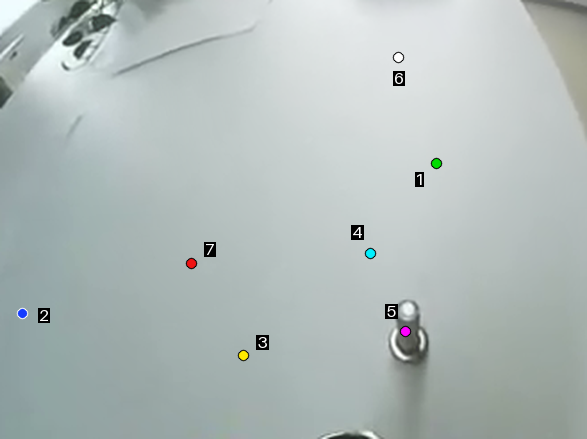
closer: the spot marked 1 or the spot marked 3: spot marked 3
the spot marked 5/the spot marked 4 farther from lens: spot marked 4
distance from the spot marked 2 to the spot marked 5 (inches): 14
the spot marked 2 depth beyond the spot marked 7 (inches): 2
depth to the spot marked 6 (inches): 13
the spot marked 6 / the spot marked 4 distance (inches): 8
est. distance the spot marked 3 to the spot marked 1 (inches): 7
